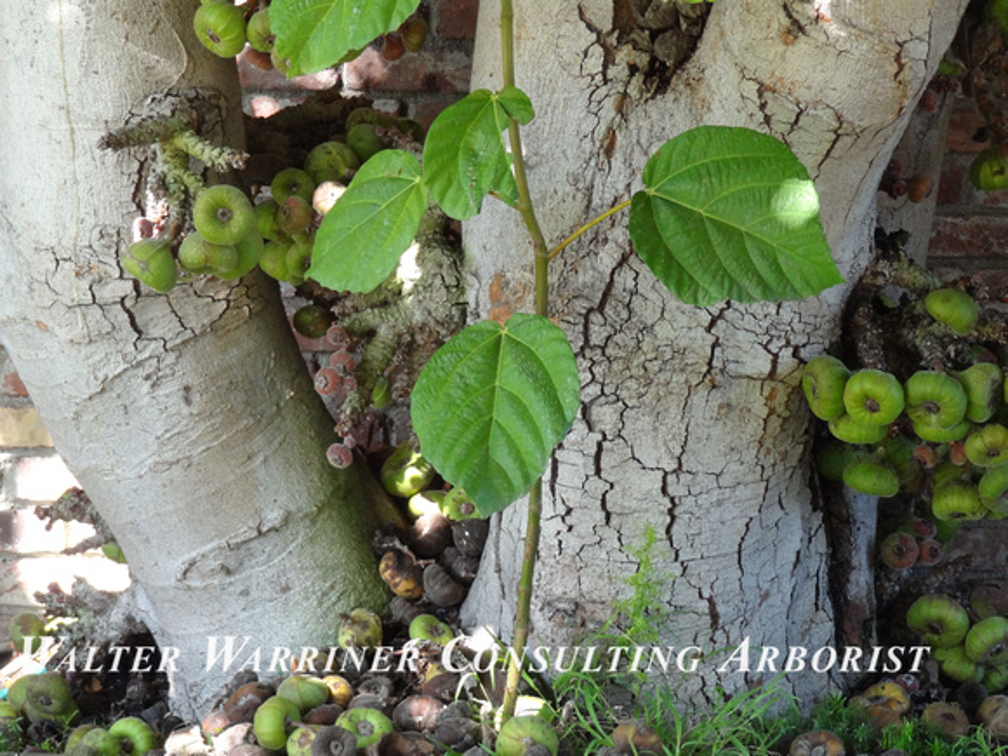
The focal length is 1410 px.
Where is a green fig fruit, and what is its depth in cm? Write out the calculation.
Location: (824, 386)
Endpoints: (822, 355), (826, 419)
Size in the image = sqrt((826 - 822)**2 + (419 - 355)**2) = 64 px
Physical size ~ 6.3 cm
Depth = focal length * physical size / size in the image = 1410 * 6.3 / 64 = 138.8 cm
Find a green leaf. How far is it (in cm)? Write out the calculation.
Location: (730, 219)
Endpoints: (643, 174), (842, 278)
Size in the image = sqrt((842 - 643)**2 + (278 - 174)**2) = 225 px
Physical size ~ 19.3 cm
Depth = focal length * physical size / size in the image = 1410 * 19.3 / 225 = 120.9 cm
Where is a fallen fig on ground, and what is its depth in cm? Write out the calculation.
Location: (939, 621)
Endpoints: (909, 609), (965, 633)
Size in the image = sqrt((965 - 909)**2 + (633 - 609)**2) = 61 px
Physical size ~ 7.1 cm
Depth = focal length * physical size / size in the image = 1410 * 7.1 / 61 = 164.1 cm
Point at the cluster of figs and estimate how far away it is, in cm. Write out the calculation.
Location: (268, 218)
Endpoints: (146, 284), (417, 124)
Size in the image = sqrt((417 - 146)**2 + (284 - 124)**2) = 315 px
Physical size ~ 32.7 cm
Depth = focal length * physical size / size in the image = 1410 * 32.7 / 315 = 146.4 cm
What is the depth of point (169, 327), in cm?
147.2
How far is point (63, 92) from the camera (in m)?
1.397
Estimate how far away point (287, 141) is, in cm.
162.0
